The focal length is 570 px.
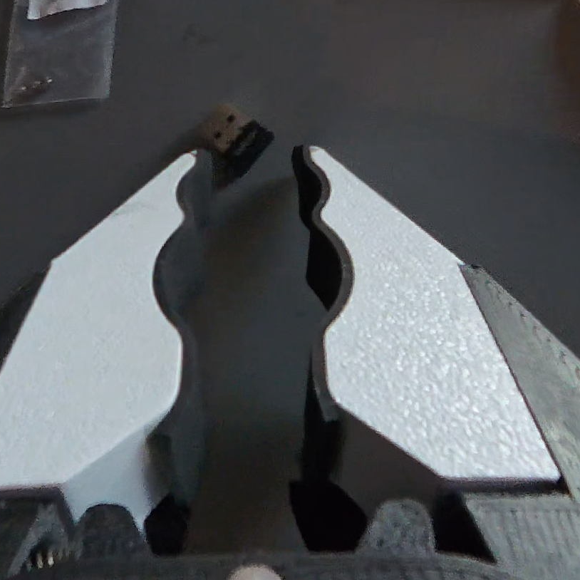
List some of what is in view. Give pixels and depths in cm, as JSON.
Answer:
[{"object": "small black dongle", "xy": [234, 138], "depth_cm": 15.1}]

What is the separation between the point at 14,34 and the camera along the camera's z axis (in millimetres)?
184

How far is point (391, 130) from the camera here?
150 millimetres

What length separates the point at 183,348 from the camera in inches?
3.22

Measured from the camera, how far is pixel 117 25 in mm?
175

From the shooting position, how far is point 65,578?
56 mm

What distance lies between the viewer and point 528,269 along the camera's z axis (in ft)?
0.453

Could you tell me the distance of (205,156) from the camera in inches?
4.96

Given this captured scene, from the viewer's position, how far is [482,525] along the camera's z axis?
0.214ft
